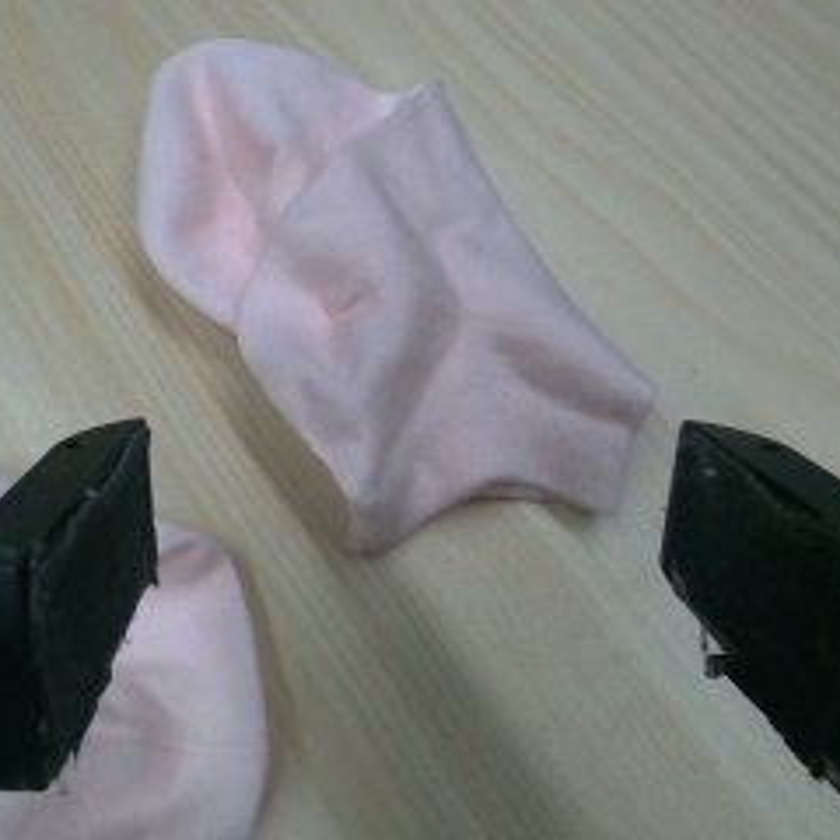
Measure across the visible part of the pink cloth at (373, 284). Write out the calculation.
Physical size ~ 13.0 cm
Edge pixels: (205, 43), (519, 494)
Apparent size = sqrt((519 - 205)**2 + (494 - 43)**2) = 550 px
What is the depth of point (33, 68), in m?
0.206
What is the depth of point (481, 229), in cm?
17.3
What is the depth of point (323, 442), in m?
0.146
